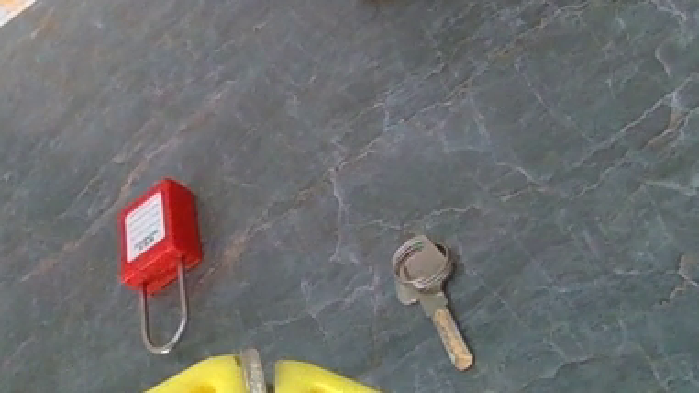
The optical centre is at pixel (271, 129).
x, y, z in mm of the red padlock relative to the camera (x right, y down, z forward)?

[-55, 46, 354]

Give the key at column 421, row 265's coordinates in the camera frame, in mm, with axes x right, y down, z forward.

[55, 50, 265]

